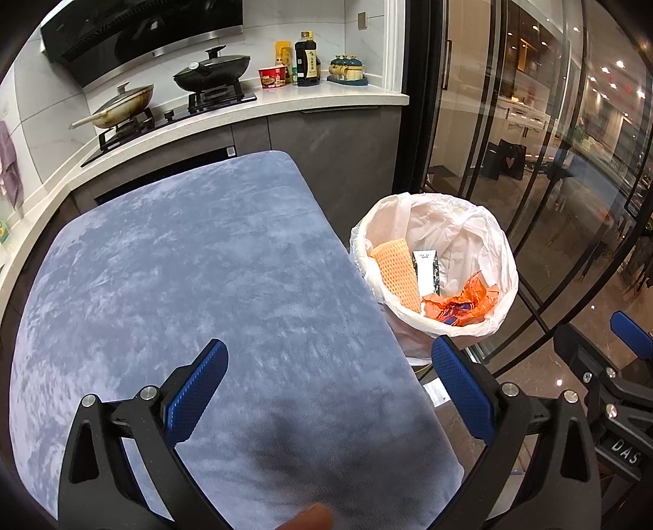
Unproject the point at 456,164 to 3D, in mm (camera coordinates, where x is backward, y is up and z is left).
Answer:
(-734, 349, -445)

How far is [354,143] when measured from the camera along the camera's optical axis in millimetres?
865

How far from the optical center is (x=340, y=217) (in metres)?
1.11

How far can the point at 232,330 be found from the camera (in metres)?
0.24

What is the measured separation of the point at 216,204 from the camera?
1.270 ft

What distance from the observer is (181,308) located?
0.826 feet

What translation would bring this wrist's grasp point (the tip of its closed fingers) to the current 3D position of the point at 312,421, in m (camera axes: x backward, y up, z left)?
(-0.051, -0.096, 0.012)

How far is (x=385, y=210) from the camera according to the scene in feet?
1.26

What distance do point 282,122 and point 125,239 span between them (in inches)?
24.02

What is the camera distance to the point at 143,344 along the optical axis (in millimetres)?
216

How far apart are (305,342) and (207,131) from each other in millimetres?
746

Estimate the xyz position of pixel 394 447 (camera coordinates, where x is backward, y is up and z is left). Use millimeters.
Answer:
(-164, -153, -56)

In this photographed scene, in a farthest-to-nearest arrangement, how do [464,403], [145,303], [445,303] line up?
[445,303]
[145,303]
[464,403]

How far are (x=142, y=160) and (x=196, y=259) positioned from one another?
641 mm

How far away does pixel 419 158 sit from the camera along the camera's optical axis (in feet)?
2.91

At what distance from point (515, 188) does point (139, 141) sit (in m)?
1.16

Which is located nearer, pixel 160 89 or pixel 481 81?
pixel 481 81

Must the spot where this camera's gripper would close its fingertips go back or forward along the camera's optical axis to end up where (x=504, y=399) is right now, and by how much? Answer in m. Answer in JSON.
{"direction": "back", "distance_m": 0.073}

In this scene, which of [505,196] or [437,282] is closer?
[437,282]

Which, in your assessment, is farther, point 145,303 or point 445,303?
point 445,303

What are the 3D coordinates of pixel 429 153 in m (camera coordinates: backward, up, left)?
(-0.836, 0.430, -0.391)

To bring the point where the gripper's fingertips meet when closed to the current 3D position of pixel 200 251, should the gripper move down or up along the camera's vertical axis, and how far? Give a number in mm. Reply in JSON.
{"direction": "up", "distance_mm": 54}

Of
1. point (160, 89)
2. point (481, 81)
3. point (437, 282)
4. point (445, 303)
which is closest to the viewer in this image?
point (445, 303)

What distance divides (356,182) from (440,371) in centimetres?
98.7

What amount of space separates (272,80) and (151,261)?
1.00m

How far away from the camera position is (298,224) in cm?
34.9

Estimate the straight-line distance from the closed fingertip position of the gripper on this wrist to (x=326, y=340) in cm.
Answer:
11.0
